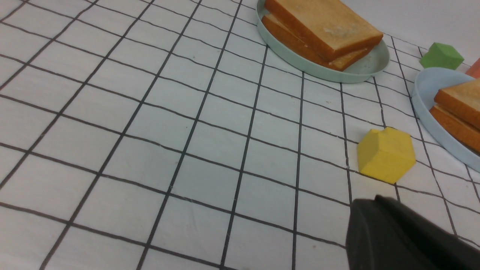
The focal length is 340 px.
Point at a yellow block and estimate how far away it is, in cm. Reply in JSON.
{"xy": [387, 154], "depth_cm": 28.9}
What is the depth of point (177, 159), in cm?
26.0
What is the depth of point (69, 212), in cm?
20.9
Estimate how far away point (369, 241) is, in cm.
9.2
